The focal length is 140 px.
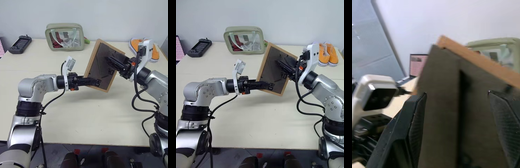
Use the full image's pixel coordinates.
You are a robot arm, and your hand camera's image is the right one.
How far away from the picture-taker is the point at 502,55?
487mm

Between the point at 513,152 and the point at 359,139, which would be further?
the point at 359,139

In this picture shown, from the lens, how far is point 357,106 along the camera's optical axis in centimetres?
18.8

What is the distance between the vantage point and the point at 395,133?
0.203 feet

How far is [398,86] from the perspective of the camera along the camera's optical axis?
8.40 inches

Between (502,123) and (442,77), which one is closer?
(502,123)

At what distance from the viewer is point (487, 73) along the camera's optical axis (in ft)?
0.427

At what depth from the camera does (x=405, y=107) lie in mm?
76

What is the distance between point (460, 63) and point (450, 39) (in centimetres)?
3.1

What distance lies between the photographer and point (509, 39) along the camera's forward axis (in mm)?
459

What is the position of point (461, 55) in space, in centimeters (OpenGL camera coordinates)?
(2.7, 3.0, -14.3)

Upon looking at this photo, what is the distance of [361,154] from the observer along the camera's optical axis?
0.177 metres

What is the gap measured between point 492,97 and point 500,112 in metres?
0.015

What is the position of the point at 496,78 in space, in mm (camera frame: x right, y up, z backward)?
(57, 5, -126)

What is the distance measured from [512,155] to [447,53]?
0.107 metres

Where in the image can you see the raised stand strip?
(441, 105)

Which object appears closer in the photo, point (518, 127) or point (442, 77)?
point (518, 127)

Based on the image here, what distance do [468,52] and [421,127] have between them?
0.309ft
